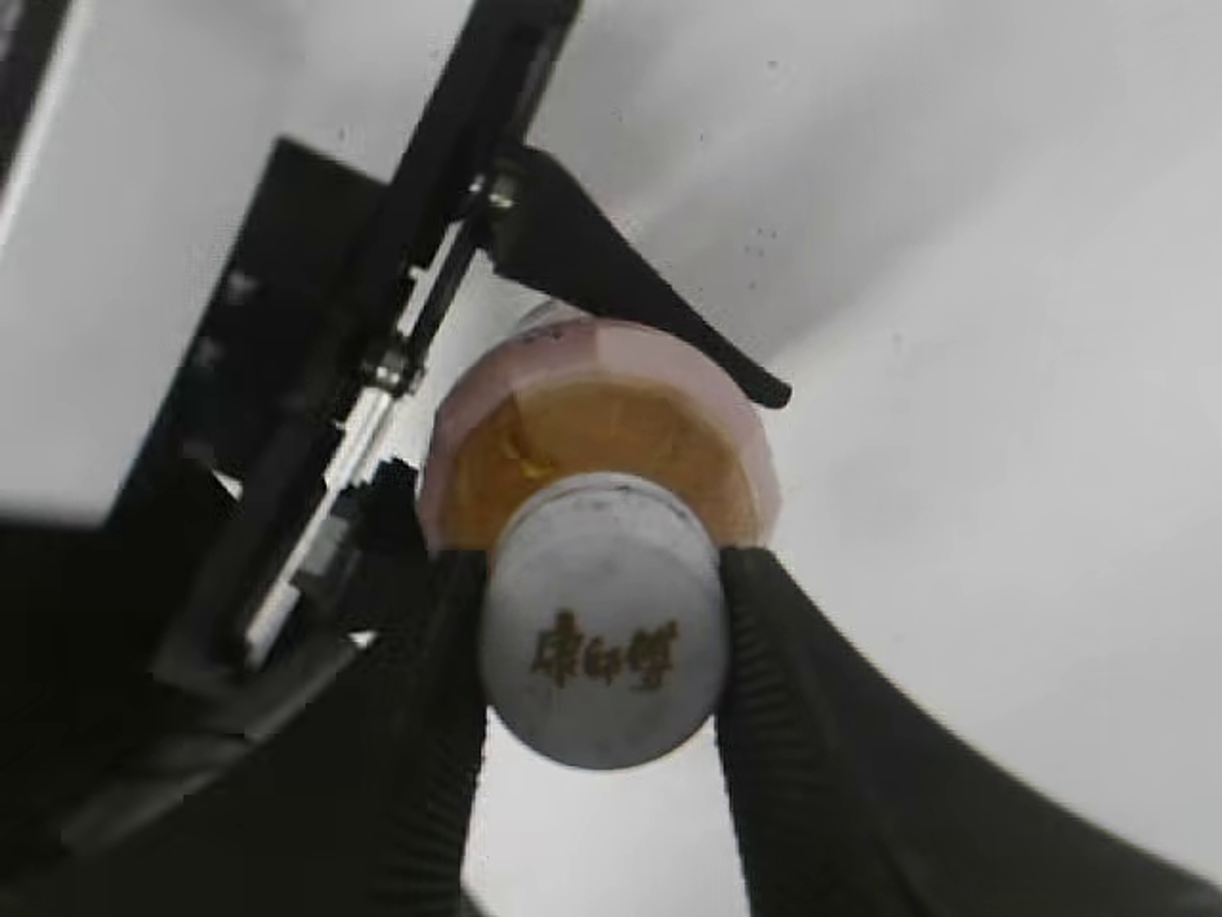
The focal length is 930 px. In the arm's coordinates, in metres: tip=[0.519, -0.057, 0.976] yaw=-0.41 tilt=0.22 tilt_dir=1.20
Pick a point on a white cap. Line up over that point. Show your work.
White cap: pixel (604, 631)
Spot straight below the gripper: (606, 620)
Gap right in the image ≈ 0.000 m
Gap up in the image ≈ 0.009 m
Image right, in the arm's axes = (cos(yaw), sin(yaw)) = (cos(-0.41), sin(-0.41)) = (0.917, -0.399)
Image up, in the arm's axes = (-sin(yaw), cos(yaw)) = (0.399, 0.917)
Move = gap right × image right + gap up × image up = 0.000 × (0.917, -0.399) + 0.009 × (0.399, 0.917) = (0.004, 0.008) m
Target = tip + move = (0.519, -0.057) + (0.004, 0.008) = (0.523, -0.049) m
Length of the move = √(0.004² + 0.008²) = 0.009 m
Lined up to begin with (within 0.02 m)? 0.009 < 0.02, so yes
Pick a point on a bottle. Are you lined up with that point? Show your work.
Bottle: pixel (600, 457)
Spot straight below the gripper: (606, 620)
Gap right in the image ≈ 0.000 m
Gap up in the image ≈ 0.016 m
Image right, in the arm's axes = (cos(yaw), sin(yaw)) = (cos(-0.41), sin(-0.41)) = (0.917, -0.399)
Image up, in the arm's axes = (-sin(yaw), cos(yaw)) = (0.399, 0.917)
Move = gap right × image right + gap up × image up = 0.000 × (0.917, -0.399) + 0.016 × (0.399, 0.917) = (0.006, 0.015) m
Target = tip + move = (0.519, -0.057) + (0.006, 0.015) = (0.525, -0.042) m
Length of the move = √(0.006² + 0.015²) = 0.016 m
Lined up (within 0.02 m)? 0.016 < 0.02, so yes
